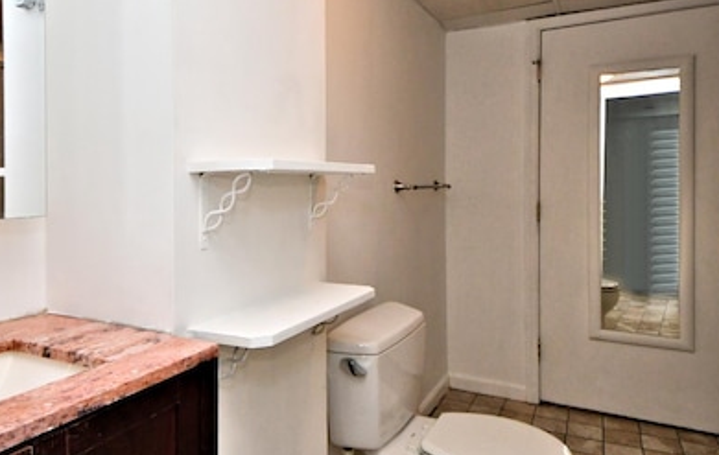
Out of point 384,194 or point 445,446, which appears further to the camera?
point 384,194

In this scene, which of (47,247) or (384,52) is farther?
(384,52)

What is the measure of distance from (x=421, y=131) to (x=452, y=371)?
145 cm

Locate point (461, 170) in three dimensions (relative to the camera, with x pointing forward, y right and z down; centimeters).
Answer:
(306, 59, -34)

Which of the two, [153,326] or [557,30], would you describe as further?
[557,30]

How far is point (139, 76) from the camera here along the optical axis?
3.39 ft

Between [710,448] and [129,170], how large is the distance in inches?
112

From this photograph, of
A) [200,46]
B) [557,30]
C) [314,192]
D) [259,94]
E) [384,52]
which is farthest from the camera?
[557,30]

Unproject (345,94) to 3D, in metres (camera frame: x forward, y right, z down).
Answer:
(1.89, -0.05, -0.49)

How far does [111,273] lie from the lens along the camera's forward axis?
112cm

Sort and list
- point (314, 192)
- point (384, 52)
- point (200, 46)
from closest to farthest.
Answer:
point (200, 46) → point (314, 192) → point (384, 52)

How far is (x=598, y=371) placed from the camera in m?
2.91

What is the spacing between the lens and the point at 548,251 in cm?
295

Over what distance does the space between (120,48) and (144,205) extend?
13.3 inches

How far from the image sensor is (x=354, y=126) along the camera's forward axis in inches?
77.2

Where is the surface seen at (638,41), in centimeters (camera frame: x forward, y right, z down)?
(269, 143, -96)

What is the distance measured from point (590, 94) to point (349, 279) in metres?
1.75

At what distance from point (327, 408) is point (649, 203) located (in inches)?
80.4

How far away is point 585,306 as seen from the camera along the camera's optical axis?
2.90 m

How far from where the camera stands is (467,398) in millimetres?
3055

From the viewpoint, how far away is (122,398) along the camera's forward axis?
32.6 inches

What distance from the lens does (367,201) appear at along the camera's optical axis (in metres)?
2.09

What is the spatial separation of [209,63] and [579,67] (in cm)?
234
